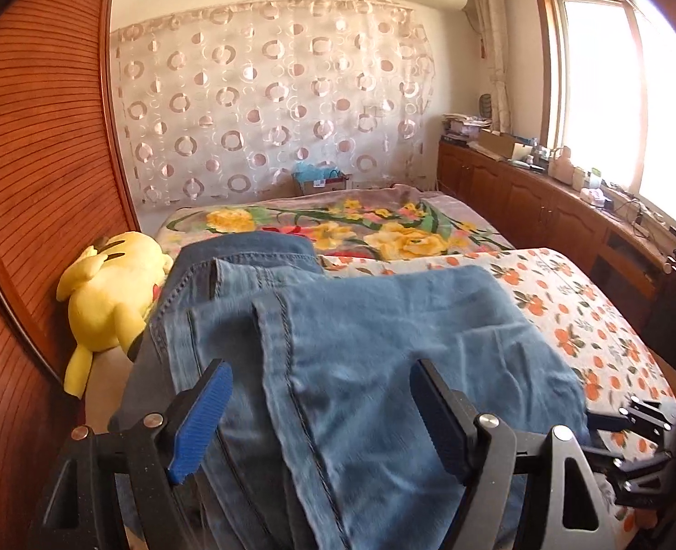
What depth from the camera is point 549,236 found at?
1190 mm

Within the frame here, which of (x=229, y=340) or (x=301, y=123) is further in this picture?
(x=301, y=123)

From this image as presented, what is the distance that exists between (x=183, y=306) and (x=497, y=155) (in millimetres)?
1875

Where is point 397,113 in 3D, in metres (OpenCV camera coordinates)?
(0.433, -1.141, 1.728)

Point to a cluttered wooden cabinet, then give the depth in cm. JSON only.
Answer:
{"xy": [533, 200], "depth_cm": 125.2}

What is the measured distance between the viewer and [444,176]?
200.2 cm

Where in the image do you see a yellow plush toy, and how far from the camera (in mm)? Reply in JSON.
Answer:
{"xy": [108, 296], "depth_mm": 410}

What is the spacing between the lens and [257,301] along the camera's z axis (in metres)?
0.153

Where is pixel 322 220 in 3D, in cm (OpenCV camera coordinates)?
(-6.0, -21.0, 107.5)

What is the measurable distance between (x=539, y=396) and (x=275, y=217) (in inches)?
42.01

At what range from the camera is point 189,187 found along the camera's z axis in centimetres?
165.6

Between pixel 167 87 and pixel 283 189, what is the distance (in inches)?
43.44

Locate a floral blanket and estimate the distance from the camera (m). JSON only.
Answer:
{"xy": [373, 232], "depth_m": 1.001}

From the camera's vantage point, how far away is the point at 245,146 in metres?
1.632

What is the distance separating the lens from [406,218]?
44.36 inches

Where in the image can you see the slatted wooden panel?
[30,168]

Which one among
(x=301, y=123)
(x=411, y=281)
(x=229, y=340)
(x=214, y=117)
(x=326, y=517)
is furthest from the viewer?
(x=301, y=123)

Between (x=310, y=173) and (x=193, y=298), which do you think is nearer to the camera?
(x=193, y=298)

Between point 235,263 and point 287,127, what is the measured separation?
66.93 inches

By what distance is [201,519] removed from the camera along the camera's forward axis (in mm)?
97

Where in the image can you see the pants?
[373, 351]

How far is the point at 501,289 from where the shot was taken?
0.807 feet
